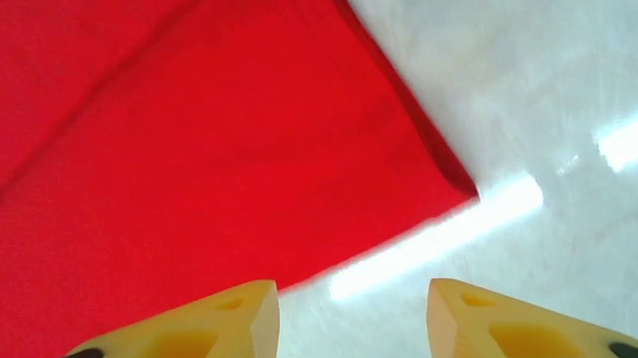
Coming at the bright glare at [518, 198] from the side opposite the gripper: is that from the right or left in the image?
right
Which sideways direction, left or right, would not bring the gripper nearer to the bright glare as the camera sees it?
left
